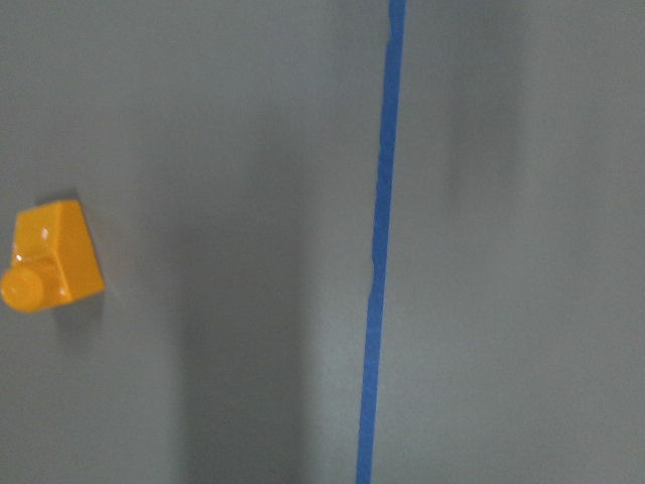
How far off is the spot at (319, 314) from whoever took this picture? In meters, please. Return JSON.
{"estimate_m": 0.307}
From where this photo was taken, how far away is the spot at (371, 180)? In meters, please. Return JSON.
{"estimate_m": 0.294}
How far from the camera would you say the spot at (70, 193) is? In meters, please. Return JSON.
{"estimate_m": 0.311}
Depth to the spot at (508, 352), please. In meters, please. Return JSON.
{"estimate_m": 0.300}
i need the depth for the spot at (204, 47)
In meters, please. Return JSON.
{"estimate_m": 0.294}
